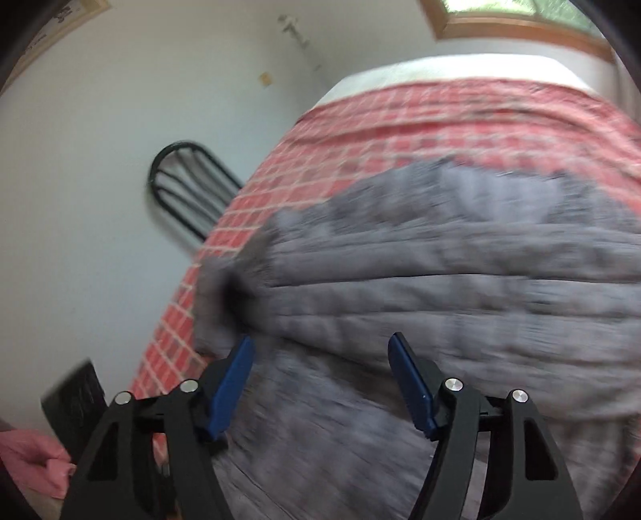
What is the Euclidean distance between the jacket at 441,280 and the point at 418,399 in cm? Answer: Close to 12.3 cm.
Given the point at 444,450 and the jacket at 441,280, return the one closer to the camera. Answer: Should be the point at 444,450.
i need the depth for the point at 401,438
In cm, please. Answer: Close to 14.5 cm.
Figure out whether the point at 355,241 or the point at 527,328 is nearer the camera. Answer: The point at 527,328 is the nearer one.
What's the distance to the point at 334,377 from the camera position in cm? Answer: Close to 19.8 cm.
Quick one: depth of the point at 418,399 in cm? Answer: Roughly 7.2 cm from the viewpoint.
Range to the point at 290,261 in cm? Answer: It's roughly 27.1 cm from the lens.
Can you measure the point at 334,377 to the point at 355,241 in cm? Answer: About 12.9 cm.
